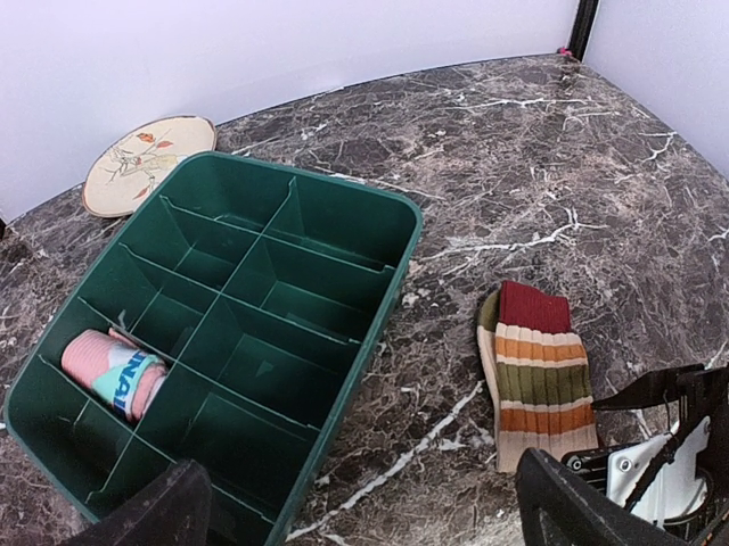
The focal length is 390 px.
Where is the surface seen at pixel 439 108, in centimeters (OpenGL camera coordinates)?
(12.1, 23.9, -51.9)

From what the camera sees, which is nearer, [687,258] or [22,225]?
[687,258]

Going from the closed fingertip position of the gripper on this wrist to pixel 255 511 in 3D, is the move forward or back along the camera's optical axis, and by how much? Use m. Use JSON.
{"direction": "forward", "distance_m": 0.094}

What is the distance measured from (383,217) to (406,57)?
422 mm

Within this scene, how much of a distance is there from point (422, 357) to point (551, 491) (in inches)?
9.47

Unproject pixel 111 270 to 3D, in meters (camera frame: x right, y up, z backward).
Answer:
(-0.209, 0.004, -0.291)

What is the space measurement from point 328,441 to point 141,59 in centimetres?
51.3

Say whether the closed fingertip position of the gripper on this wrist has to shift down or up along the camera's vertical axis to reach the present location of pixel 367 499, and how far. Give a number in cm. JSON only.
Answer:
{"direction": "down", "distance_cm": 10.8}

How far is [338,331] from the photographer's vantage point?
0.324m

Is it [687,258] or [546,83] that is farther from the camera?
[546,83]

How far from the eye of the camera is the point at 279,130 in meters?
0.503

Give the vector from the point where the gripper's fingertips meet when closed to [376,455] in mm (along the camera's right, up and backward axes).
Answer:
(14, -80, -175)

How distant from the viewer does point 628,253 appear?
1.178 ft

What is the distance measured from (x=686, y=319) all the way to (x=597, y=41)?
68.8 centimetres

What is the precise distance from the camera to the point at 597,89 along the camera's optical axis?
1.875 feet

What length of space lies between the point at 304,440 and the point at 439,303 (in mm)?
164

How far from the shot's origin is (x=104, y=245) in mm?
402

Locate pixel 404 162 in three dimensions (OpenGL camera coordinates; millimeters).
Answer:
(60, 134, -451)

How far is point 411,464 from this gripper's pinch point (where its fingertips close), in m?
0.194

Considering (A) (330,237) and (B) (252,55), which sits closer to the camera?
(A) (330,237)

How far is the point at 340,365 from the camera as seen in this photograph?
0.285 m

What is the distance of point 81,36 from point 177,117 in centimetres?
19.1

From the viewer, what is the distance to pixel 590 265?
1.159ft

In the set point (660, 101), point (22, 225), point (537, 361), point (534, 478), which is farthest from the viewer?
point (660, 101)

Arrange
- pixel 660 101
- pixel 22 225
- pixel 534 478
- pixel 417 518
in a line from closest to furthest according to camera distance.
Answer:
1. pixel 534 478
2. pixel 417 518
3. pixel 22 225
4. pixel 660 101

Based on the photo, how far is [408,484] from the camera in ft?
0.833

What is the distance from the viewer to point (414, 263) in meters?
0.365
